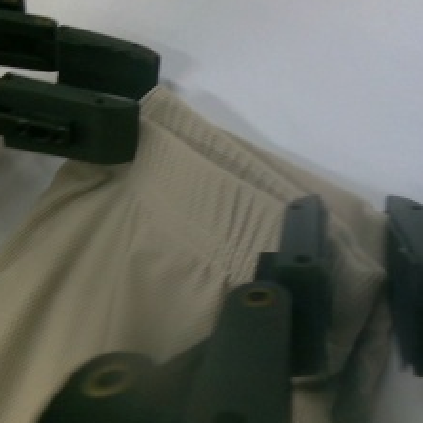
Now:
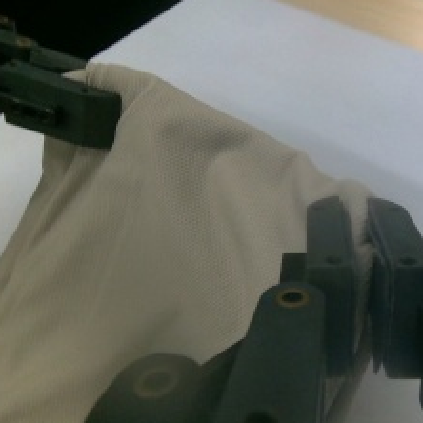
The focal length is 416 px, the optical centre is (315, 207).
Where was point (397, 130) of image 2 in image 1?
[376, 77]
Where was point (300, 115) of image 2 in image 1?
[212, 64]
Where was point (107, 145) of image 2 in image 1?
moved
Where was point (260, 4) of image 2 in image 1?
out of view
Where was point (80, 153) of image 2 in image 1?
moved
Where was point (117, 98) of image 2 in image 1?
moved
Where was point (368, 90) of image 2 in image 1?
[326, 5]
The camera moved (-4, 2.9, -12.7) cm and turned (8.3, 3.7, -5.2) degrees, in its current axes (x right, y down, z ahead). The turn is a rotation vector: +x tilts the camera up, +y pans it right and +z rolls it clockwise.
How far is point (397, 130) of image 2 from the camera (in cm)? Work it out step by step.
In image 1: (376, 77)
Lens distortion: small
Corrected for the turn = (376, 77) rotated by (-8.3, -3.7, 5.2) degrees = (356, 146)
Parallax in x = 356 − 397 = -41 px
Pixels from centre = 356 − 315 = 41 px
Depth = (focal length × move right − pixels from centre × move ahead) / parallax = (416 × (-4) − 41 × (-12.7)) / (-41) = (-1664 − (-520.7)) / (-41) = -1143.3 / (-41) = 27.9 cm
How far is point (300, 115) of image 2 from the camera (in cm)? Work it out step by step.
In image 1: (212, 64)
Lens distortion: small
Corrected for the turn = (212, 64) rotated by (-8.3, -3.7, 5.2) degrees = (198, 117)
Parallax in x = 198 − 300 = -102 px
Pixels from centre = 198 − 315 = -117 px
Depth = (focal length × move right − pixels from centre × move ahead) / parallax = (416 × (-4) − (-117) × (-12.7)) / (-102) = (-1664 − 1485.9) / (-102) = -3149.9 / (-102) = 30.9 cm
